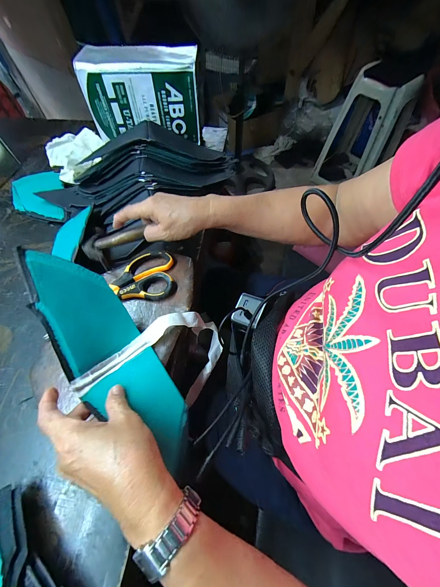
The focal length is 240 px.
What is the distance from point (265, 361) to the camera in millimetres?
318

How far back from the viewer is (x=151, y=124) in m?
0.441

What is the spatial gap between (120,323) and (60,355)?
71 millimetres

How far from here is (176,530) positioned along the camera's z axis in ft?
0.587

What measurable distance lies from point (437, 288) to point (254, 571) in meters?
0.246

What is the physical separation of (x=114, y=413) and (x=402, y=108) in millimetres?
1595

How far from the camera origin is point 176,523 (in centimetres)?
18.2

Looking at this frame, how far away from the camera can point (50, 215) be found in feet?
1.551

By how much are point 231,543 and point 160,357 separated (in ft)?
0.628

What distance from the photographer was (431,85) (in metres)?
1.242

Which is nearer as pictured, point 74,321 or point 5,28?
point 74,321

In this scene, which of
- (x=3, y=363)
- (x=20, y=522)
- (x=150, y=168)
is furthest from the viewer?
(x=150, y=168)

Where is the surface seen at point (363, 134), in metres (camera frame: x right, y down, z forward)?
(0.847, -0.938, 1.444)

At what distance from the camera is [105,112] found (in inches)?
20.41

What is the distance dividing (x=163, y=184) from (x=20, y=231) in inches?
11.51

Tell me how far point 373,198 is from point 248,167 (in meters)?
1.422

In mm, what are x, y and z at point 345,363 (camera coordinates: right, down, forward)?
(99, 55, 193)

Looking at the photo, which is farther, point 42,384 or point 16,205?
point 16,205

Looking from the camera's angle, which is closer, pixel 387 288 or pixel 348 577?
pixel 387 288

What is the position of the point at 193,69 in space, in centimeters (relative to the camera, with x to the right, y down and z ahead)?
(-5.0, -41.8, 45.8)

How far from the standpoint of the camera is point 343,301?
0.722ft

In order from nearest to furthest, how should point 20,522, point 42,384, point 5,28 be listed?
1. point 20,522
2. point 42,384
3. point 5,28

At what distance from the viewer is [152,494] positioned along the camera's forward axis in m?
0.184
